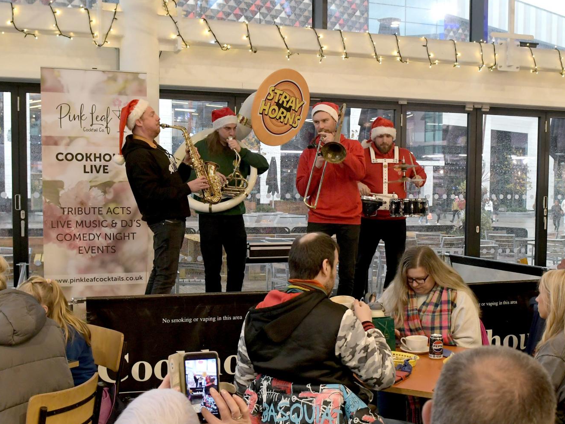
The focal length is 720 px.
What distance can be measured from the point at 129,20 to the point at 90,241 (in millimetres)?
2113

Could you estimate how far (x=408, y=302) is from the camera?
4.21m

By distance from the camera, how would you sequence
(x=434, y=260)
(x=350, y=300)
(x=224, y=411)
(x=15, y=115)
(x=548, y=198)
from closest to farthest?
(x=224, y=411), (x=350, y=300), (x=434, y=260), (x=15, y=115), (x=548, y=198)

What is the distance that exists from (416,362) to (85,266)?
356 cm

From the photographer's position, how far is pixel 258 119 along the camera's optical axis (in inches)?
237

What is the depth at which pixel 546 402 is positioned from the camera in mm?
1349

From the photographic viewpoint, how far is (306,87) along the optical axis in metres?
6.41

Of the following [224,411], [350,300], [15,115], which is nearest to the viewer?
[224,411]

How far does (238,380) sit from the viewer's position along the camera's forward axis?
297 cm

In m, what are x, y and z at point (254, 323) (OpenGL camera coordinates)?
(-0.11, -0.43, -2.79)

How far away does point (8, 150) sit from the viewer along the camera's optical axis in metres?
7.34

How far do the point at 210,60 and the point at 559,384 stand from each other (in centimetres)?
518

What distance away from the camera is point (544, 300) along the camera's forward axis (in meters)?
3.55

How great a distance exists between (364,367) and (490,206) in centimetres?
660

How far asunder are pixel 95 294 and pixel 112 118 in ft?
4.98

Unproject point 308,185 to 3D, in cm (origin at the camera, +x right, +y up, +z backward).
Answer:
(23, 22, -610)

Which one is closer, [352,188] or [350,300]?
[350,300]

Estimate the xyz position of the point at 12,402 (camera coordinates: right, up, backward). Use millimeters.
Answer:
(-1012, -719, -2787)

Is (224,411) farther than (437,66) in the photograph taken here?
No

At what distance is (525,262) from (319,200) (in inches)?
153

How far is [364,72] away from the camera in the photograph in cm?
800

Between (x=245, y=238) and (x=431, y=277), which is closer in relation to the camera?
(x=431, y=277)

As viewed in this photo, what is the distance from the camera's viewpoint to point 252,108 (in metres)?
6.06
